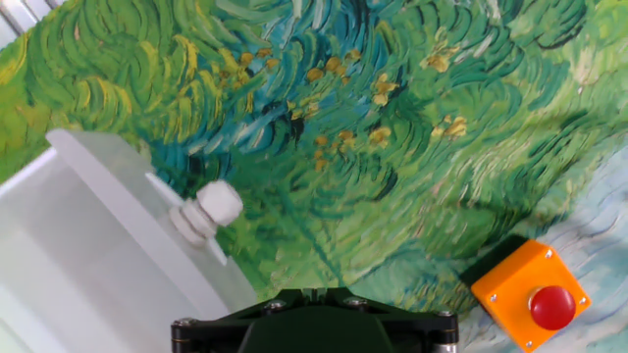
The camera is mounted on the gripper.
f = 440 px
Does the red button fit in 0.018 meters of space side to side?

No

